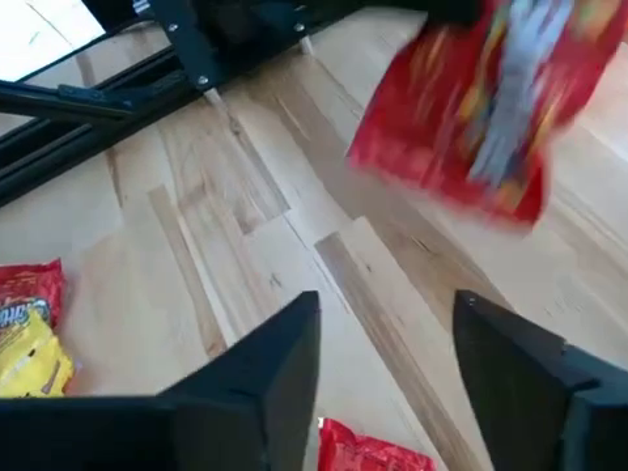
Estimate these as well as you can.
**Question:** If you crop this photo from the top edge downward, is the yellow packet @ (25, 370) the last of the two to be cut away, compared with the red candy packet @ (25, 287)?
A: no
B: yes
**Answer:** B: yes

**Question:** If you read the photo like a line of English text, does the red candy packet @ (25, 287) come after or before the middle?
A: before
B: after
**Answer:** A: before

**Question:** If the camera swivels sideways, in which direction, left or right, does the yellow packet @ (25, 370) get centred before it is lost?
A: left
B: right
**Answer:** A: left

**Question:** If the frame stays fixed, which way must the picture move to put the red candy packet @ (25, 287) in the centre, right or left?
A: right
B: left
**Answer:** A: right

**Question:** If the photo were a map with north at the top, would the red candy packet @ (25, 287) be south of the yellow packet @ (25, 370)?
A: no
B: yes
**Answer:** A: no

